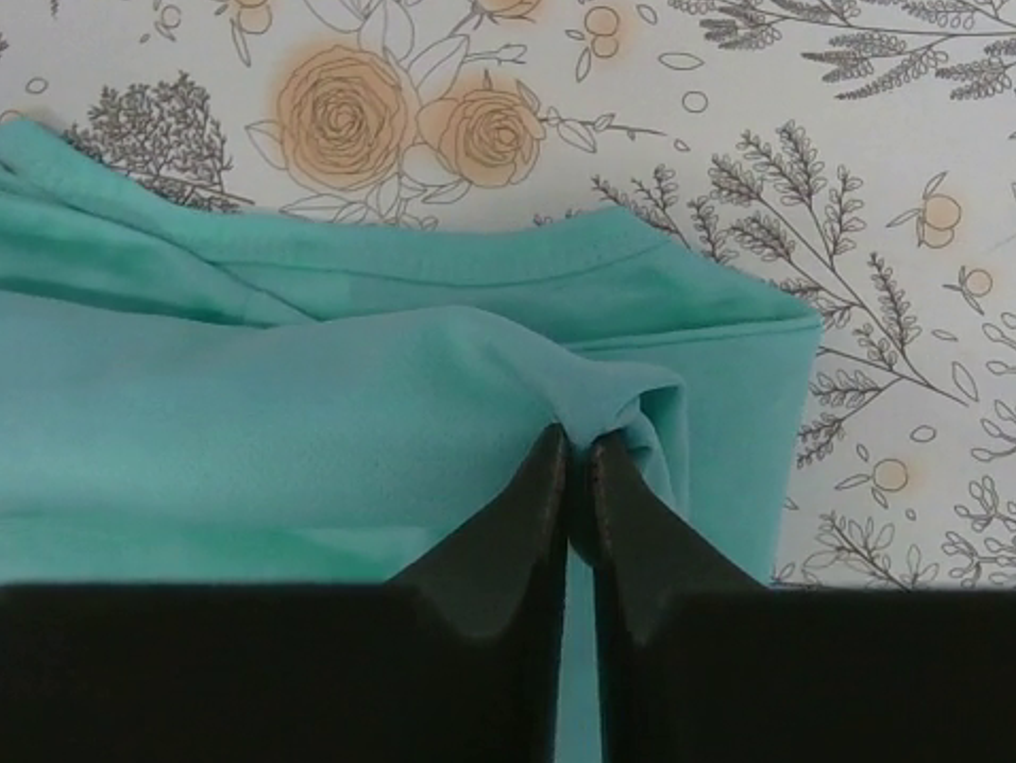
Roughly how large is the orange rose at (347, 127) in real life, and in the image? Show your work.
Actual span ≈ 3.8 cm
Opposite edges: (347, 47), (347, 190)
Span in the image = 190 − 47 = 143 px
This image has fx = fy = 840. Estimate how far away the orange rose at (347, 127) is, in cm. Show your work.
Distance from the camera = focal length × actual span ÷ span in the image = 840 × 3.8 ÷ 143 = 22.3 cm
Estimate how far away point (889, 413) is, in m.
0.218
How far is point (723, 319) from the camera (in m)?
0.210
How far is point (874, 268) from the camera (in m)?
0.216
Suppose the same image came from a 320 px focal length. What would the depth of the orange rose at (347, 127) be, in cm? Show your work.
Distance from the camera = focal length × actual span ÷ span in the image = 320 × 3.8 ÷ 143 = 8.5 cm
